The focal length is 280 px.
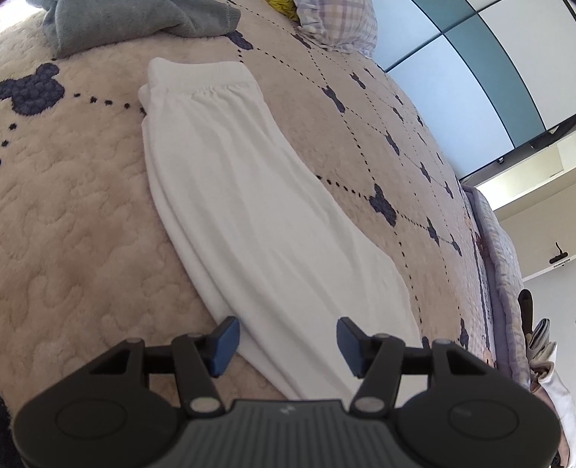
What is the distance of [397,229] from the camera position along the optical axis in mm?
380

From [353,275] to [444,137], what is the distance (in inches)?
70.81

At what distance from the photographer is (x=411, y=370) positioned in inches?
3.34

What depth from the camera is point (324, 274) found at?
0.708ft

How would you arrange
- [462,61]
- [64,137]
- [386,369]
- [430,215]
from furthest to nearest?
[462,61] > [430,215] > [64,137] > [386,369]

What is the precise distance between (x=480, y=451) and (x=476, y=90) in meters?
1.951

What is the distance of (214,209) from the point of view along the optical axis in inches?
6.71

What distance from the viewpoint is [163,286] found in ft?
0.449

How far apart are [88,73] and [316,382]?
0.288 m

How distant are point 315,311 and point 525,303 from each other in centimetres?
100.6

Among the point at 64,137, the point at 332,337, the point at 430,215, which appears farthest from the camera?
the point at 430,215

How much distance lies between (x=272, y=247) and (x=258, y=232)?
15mm

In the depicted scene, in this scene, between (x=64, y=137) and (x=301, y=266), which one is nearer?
(x=64, y=137)

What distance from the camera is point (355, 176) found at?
36.2cm

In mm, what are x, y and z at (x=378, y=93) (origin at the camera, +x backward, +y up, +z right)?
(-769, 445, 280)

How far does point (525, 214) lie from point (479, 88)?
1.502m

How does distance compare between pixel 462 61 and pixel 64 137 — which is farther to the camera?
pixel 462 61

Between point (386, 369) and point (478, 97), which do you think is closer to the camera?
point (386, 369)

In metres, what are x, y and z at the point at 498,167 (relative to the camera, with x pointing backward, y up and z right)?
(-1.532, 0.502, 1.480)

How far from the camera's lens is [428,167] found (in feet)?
2.574

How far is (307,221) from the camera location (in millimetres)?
228

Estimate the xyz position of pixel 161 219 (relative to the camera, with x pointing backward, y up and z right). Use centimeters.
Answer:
(-14.7, 0.9, -7.1)

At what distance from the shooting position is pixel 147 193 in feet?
0.495
